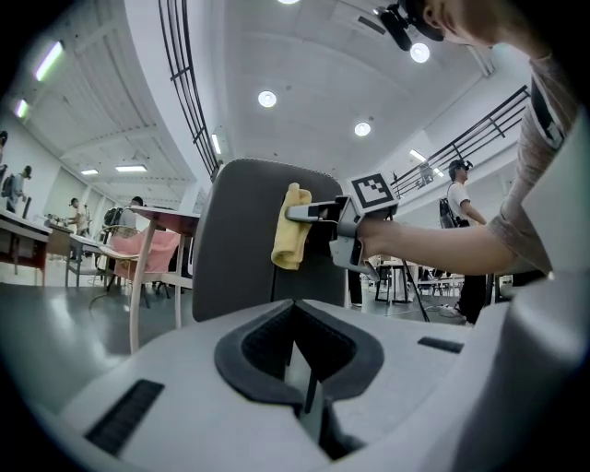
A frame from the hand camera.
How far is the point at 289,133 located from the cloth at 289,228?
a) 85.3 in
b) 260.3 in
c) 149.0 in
b) 260.3 in
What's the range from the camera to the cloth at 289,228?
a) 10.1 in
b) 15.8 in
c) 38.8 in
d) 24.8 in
a) 10.1 in
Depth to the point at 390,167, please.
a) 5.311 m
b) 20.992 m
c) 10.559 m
a) 5.311 m
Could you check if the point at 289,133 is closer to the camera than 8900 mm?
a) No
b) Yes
b) Yes
